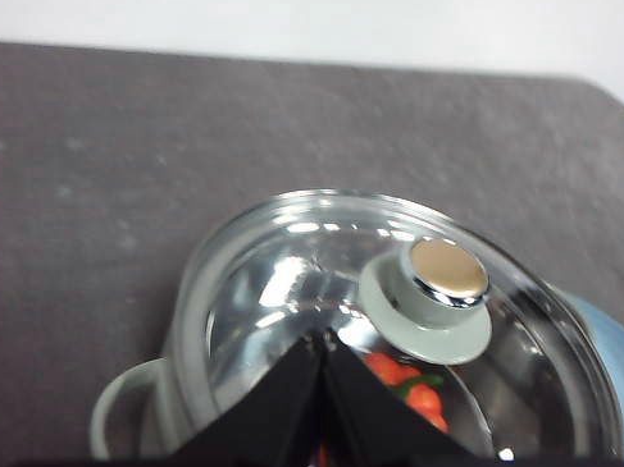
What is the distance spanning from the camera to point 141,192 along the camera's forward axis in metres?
0.547

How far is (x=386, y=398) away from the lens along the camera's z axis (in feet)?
0.315

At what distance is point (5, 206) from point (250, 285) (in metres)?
0.267

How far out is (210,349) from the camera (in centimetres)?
28.9

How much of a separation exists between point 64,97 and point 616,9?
0.926m

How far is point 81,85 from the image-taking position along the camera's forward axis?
2.127 ft

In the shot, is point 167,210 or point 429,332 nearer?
point 429,332

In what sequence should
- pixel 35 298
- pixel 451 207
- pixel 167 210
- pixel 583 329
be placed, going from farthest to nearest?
pixel 451 207, pixel 167 210, pixel 35 298, pixel 583 329

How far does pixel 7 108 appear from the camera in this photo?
58.5cm

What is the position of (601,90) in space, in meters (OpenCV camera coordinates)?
(0.551, -0.274, 1.105)

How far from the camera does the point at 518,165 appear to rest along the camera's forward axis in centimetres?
78.6

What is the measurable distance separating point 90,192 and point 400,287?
0.357 meters

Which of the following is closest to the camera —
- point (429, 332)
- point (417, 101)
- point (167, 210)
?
point (429, 332)

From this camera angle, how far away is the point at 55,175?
53.3 cm

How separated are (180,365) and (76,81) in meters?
0.495

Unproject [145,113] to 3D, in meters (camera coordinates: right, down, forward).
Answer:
(-0.183, -0.133, 0.643)

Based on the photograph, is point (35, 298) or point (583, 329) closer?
point (583, 329)

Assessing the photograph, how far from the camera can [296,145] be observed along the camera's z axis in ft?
2.215

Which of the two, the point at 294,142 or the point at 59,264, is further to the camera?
the point at 294,142

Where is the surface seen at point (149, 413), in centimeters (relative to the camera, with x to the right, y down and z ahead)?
(-7.9, 8.8, 28.5)

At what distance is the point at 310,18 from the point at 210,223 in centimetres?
40.9

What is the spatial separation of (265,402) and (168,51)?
736 mm

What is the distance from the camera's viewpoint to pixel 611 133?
0.957 m
